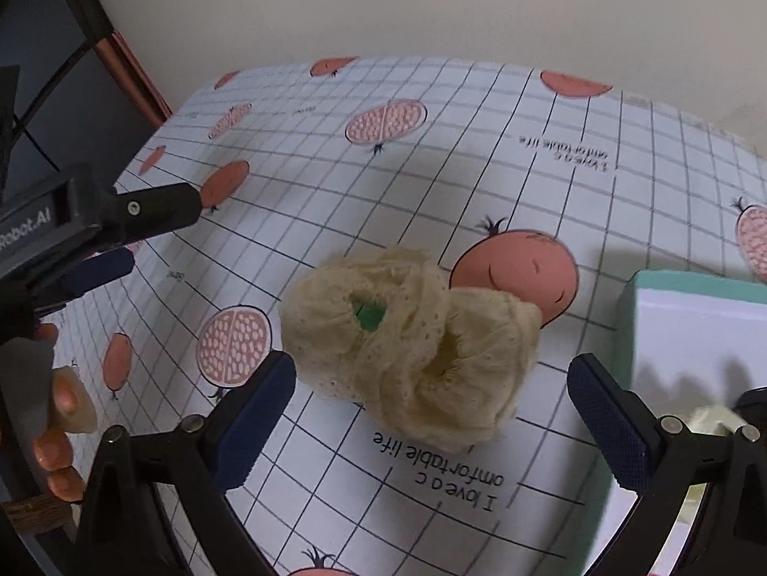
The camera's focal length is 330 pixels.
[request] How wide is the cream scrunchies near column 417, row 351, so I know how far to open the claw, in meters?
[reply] 0.072
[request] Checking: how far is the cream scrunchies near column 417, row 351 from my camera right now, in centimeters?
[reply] 12.1
